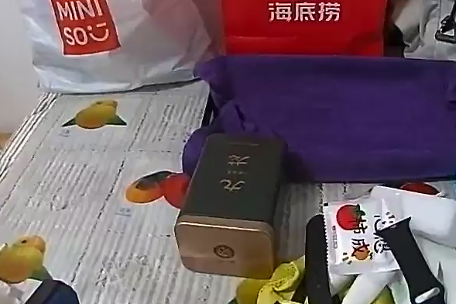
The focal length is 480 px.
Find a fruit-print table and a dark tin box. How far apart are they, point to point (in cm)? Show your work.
Fruit-print table: pixel (133, 230), depth ≈ 44.2 cm
Dark tin box: pixel (231, 206), depth ≈ 38.2 cm
Gap in the image plane ≈ 10.7 cm
Depth gap = 44.2 - 38.2 = 6.0 cm
Straight-line distance = √(gap in the image plane² + depth gap²) = √(10.7² + 6.0²) = 12.3 cm
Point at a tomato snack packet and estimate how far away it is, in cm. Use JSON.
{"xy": [353, 233], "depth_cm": 36.0}
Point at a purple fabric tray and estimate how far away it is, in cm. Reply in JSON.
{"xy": [350, 105], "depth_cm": 60.1}
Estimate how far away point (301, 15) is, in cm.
62.5
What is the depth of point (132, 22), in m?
0.54
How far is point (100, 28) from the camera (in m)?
0.54
